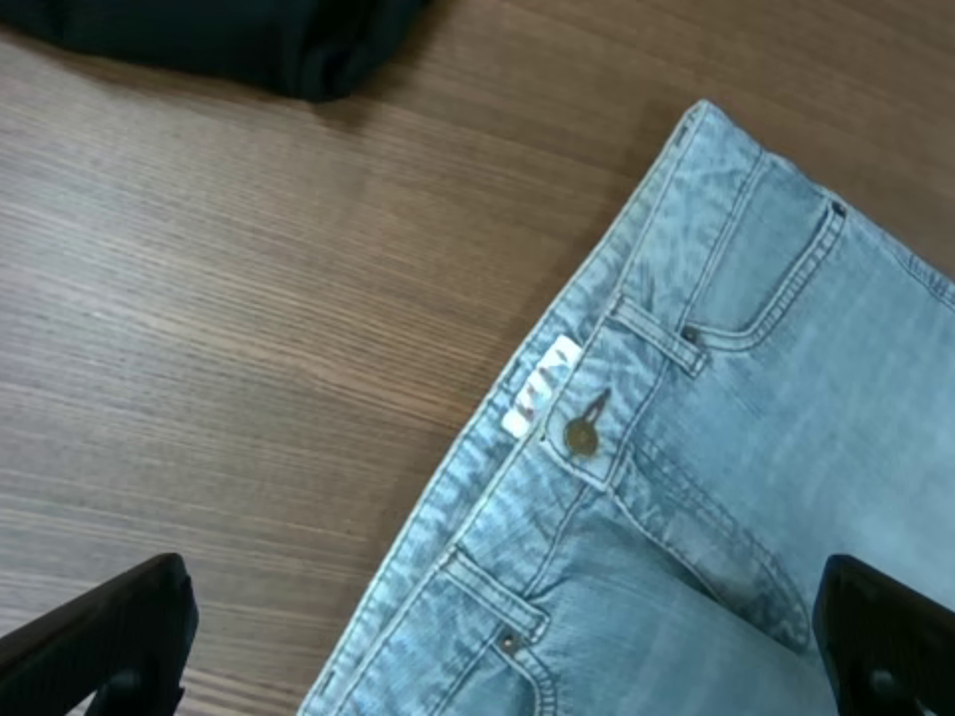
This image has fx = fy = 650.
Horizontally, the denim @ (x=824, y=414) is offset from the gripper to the right.
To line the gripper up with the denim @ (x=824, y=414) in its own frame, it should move 16.3 cm right and 10.0 cm down.
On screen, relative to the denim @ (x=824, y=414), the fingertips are lower.
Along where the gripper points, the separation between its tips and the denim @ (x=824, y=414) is 21.6 cm.
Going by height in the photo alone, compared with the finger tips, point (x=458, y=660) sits lower.
